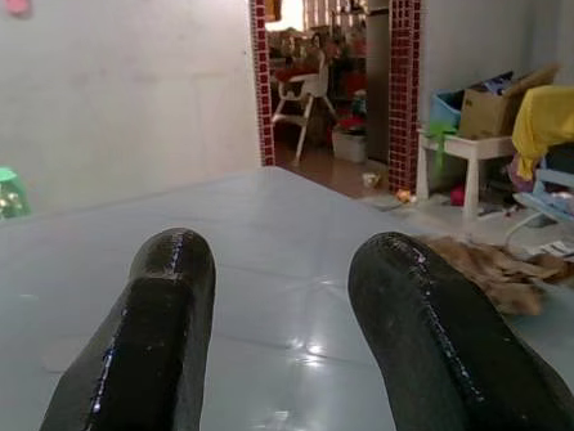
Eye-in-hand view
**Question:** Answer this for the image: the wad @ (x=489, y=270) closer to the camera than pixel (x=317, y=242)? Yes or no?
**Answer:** yes

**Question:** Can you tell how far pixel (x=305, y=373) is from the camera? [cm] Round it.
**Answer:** 36 cm or so.

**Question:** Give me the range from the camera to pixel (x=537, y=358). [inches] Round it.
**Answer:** Looks like 3 in.

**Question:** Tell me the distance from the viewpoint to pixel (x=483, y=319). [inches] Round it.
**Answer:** Approximately 3 in.

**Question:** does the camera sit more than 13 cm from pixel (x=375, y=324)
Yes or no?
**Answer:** no

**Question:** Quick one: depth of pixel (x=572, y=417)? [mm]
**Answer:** It's roughly 65 mm from the lens.

